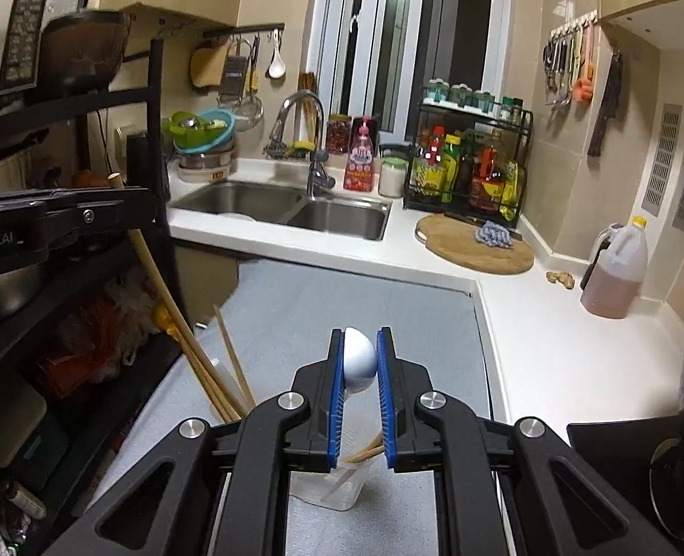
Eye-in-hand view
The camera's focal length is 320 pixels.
1. depth from camera for the grey mat at (402, 331)
Use a full sentence.
In this image, the depth of the grey mat at (402, 331) is roughly 0.583 metres.
2. Is it the case that point (528, 361) is closer to the camera than point (269, 80)? Reply YES or NO.
YES
3. What is the distance between the camera and the white spoon at (359, 361)? Use a full sentence.
The z-distance from the camera to the white spoon at (359, 361) is 0.117 metres.
4. Point (597, 87) nearer to the lens than point (152, 467)? Reply YES or NO.
NO
5. The grey mat at (402, 331) to the white spoon at (359, 361), how far? Use a full sentence.
In the real scene, the grey mat at (402, 331) and the white spoon at (359, 361) are separated by 0.482 metres, point to point.
6. I want to know how far point (292, 282) is from the camera. Use a full sentence.
From the viewpoint of this photo, point (292, 282) is 0.696 metres away.
7. Depth ordering question: point (255, 440) in front of point (629, 198) relative to the camera? Reply YES or NO.
YES
